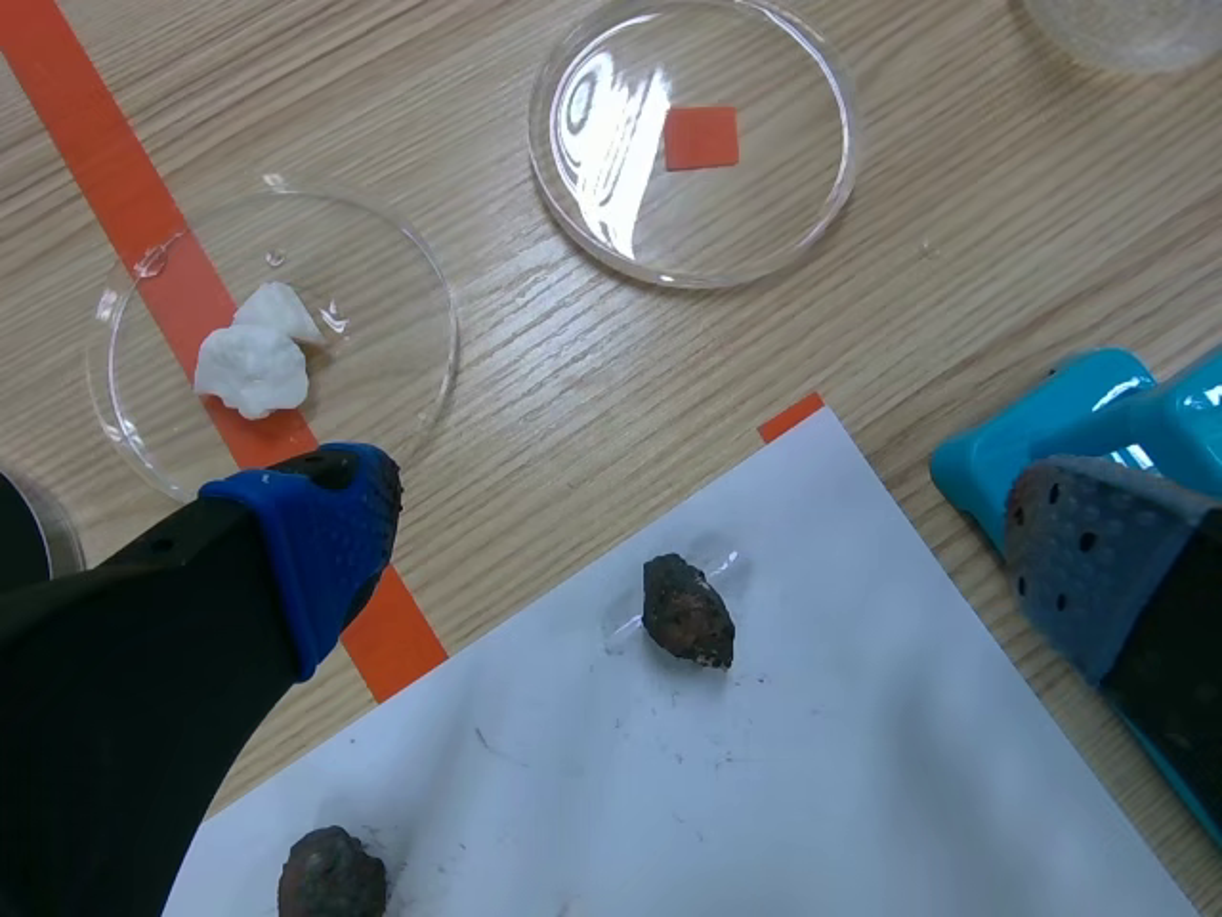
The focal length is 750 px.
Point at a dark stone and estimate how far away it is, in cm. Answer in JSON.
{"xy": [686, 608], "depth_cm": 16.8}
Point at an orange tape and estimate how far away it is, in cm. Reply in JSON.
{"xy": [86, 106], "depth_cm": 21.0}
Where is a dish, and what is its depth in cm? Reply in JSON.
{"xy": [411, 287], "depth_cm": 20.2}
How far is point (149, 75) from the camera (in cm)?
21.3
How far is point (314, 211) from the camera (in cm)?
20.6
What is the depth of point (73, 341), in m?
0.20
